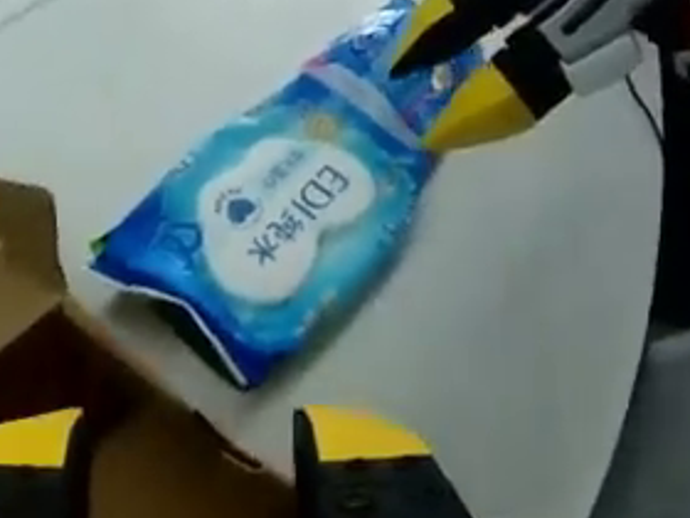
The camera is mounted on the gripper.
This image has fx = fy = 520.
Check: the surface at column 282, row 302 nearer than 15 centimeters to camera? no
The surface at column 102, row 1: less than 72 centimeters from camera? yes
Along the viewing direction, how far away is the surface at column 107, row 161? I'd estimate 29.6 centimeters.
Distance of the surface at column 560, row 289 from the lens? Estimated at 33.2 centimeters.
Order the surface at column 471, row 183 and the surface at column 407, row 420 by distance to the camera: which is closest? Closer: the surface at column 407, row 420
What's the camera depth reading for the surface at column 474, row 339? 29.8 centimeters.
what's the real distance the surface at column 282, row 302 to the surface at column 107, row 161 Around 15.1 centimeters, point to point.
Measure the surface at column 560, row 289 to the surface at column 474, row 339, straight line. Approximately 8.2 centimeters.
